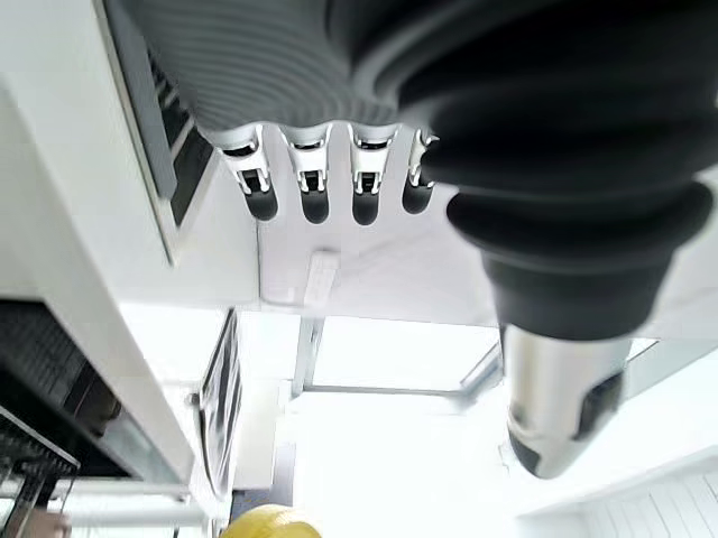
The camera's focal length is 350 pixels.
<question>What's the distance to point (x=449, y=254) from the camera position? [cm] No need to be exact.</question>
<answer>I'd say 89 centimeters.</answer>
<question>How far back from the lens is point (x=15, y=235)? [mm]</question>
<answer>The camera is 148 millimeters from point (x=15, y=235).</answer>
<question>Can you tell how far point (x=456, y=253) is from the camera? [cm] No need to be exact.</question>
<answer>89 centimeters or so.</answer>
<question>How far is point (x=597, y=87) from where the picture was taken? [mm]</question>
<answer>I'd estimate 43 millimeters.</answer>
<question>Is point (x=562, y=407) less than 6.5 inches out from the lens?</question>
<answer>Yep.</answer>
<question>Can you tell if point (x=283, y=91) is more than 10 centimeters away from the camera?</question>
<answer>Nope.</answer>
